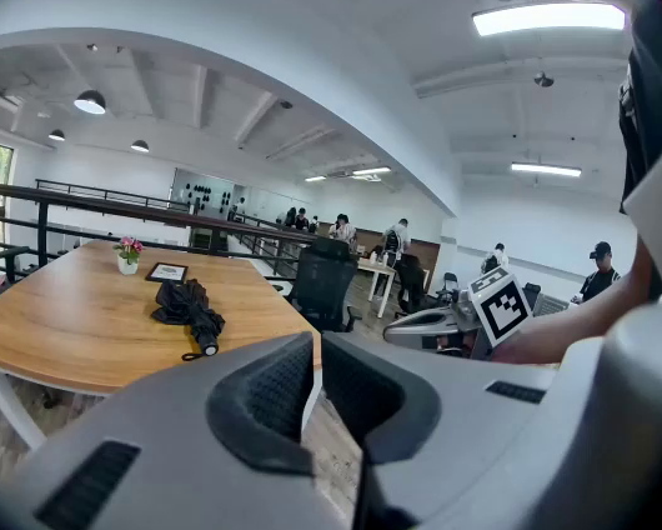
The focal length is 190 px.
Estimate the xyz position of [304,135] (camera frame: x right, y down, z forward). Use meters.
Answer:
(-0.635, -3.275, 4.077)

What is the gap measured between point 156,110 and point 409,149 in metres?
6.169

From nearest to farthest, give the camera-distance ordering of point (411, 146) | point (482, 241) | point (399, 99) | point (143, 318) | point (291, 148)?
point (143, 318), point (399, 99), point (411, 146), point (482, 241), point (291, 148)

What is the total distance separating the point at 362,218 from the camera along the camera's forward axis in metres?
5.543

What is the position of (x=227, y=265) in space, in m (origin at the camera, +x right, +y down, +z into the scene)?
(-0.602, 0.014, 1.012)

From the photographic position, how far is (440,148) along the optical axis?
283.3cm

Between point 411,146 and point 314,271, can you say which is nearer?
point 314,271

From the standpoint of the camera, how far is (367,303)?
330.1 cm

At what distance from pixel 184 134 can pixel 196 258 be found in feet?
18.672

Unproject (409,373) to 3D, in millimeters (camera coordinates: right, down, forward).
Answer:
(31, 42, 68)

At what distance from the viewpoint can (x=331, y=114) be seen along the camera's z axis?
4.601 ft

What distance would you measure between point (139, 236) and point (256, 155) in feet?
14.383

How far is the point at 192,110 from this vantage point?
121.02 inches

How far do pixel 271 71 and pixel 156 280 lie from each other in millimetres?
1582

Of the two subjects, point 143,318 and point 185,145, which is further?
point 185,145

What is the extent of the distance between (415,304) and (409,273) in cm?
42.1

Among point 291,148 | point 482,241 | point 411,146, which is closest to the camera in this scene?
point 411,146

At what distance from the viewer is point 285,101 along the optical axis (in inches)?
82.91

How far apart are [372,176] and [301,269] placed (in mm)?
4212

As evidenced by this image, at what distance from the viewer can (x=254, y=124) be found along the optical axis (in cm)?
366.7

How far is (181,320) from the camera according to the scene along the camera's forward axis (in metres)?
0.411

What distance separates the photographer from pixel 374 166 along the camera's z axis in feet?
14.805

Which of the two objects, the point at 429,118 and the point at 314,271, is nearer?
the point at 314,271
